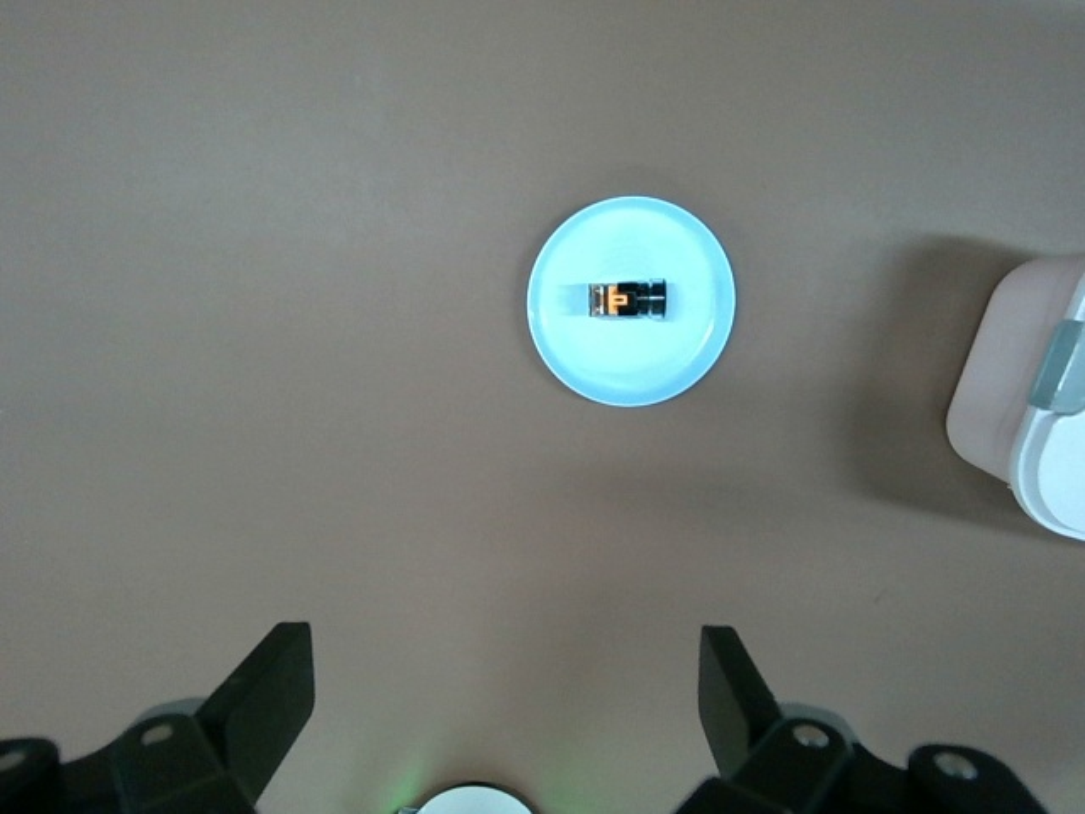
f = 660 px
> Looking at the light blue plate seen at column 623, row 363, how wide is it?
Around 18.5 cm.
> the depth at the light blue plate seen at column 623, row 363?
Around 60.9 cm.
